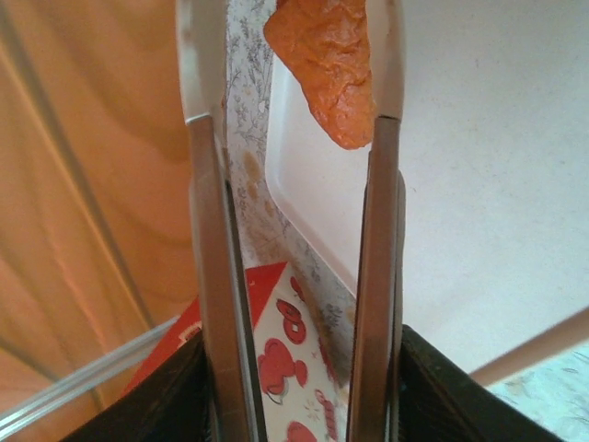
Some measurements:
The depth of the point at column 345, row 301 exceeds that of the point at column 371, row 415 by 30.4 centimeters.
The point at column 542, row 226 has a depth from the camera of 17.5 centimeters.
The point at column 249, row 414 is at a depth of 7.6 centimeters.
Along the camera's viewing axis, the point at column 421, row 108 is 20.4 centimeters out.
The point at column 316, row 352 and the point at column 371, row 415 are 33.0 centimeters apart.
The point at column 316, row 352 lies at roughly 39.1 centimeters from the camera.
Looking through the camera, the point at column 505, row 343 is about 22.4 centimeters away.
